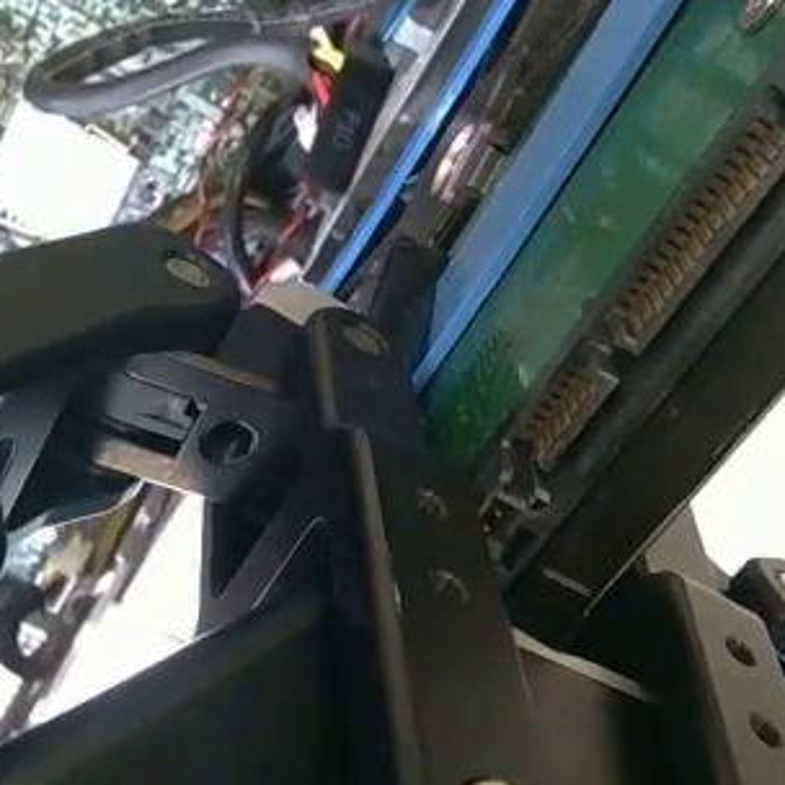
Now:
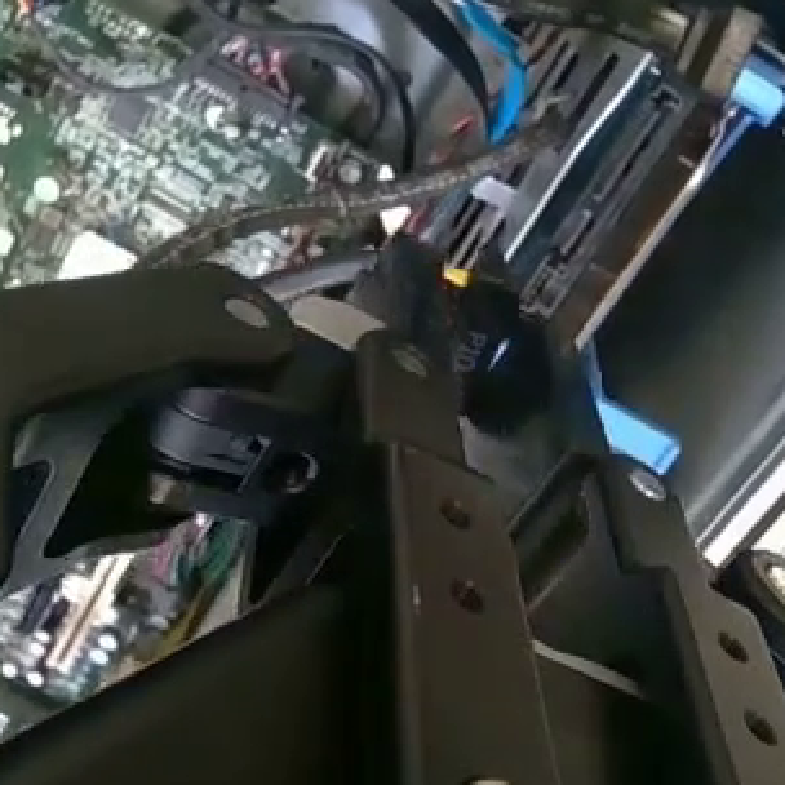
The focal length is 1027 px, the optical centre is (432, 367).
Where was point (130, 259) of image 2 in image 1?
[73, 134]
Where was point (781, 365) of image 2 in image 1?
hidden
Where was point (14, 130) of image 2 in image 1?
out of view
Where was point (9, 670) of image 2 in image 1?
out of view
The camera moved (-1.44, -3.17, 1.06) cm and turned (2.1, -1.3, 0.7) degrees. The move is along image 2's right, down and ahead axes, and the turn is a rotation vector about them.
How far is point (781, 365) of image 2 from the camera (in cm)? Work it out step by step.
Match in image 1: hidden, so can't triangulate
Depth: about 23.4 cm
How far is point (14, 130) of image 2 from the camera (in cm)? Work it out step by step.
Match in image 1: out of view, so can't triangulate
Depth: about 33.6 cm
